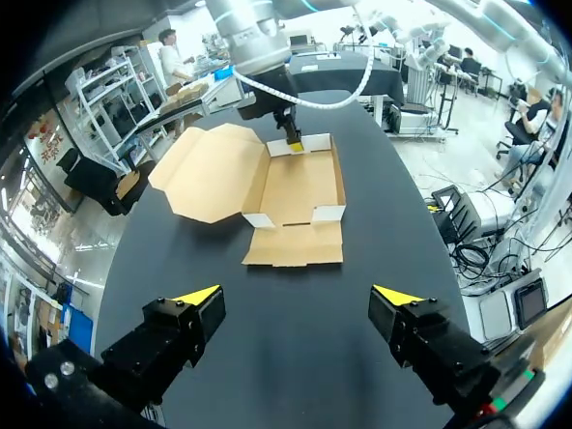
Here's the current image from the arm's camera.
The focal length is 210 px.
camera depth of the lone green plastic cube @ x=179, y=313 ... not in view
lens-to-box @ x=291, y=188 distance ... 37.3cm
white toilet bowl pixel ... no white toilet bowl in view
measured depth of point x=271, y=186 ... 38.8cm
